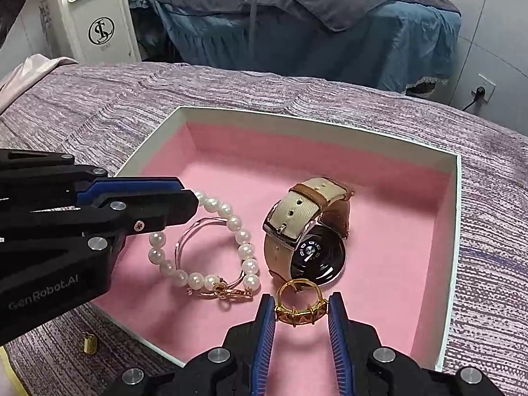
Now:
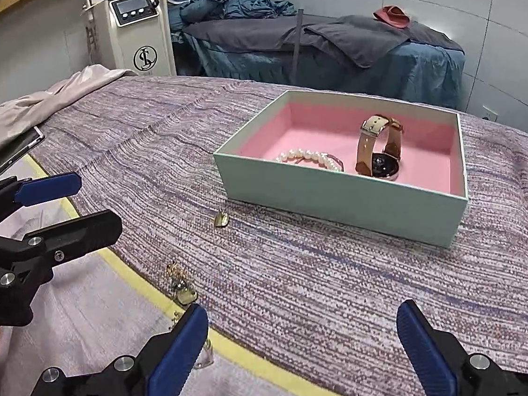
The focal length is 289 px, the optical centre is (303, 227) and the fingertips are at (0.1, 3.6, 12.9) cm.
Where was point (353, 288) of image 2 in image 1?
out of view
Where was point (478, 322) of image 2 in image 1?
out of view
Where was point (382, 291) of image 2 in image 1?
out of view
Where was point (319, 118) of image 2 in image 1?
[234, 144]
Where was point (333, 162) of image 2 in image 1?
[243, 232]
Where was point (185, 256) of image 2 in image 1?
[63, 390]
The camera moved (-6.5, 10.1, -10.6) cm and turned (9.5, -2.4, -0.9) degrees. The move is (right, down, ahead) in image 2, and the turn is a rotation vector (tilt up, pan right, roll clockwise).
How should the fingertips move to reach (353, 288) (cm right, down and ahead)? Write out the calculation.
Match in image 1: out of view, so can't triangulate
Depth by eye ≈ 18.0 cm
Right of the camera = (x - centre x) * depth / focal length = (353 - 303) * 18.0 / 289 = 3.1 cm
Down from the camera = (y - centre y) * depth / focal length = (288 - 227) * 18.0 / 289 = 3.8 cm
From the fingertips = (right, down, depth) - fingertips = (3.1, 3.8, 18.0) - (0.1, 3.6, 12.9) = (3.0, 0.2, 5.1) cm
Would closing now pinch that exact spot? no
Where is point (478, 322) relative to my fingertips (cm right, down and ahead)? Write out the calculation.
Match in image 1: out of view, so can't triangulate
Depth by eye ≈ 15.1 cm
Right of the camera ≈ 11.0 cm
Down from the camera ≈ 6.0 cm
From the fingertips = (right, down, depth) - fingertips = (11.0, 6.0, 15.1) - (0.1, 3.6, 12.9) = (10.9, 2.4, 2.2) cm
Would closing now pinch that exact spot? no
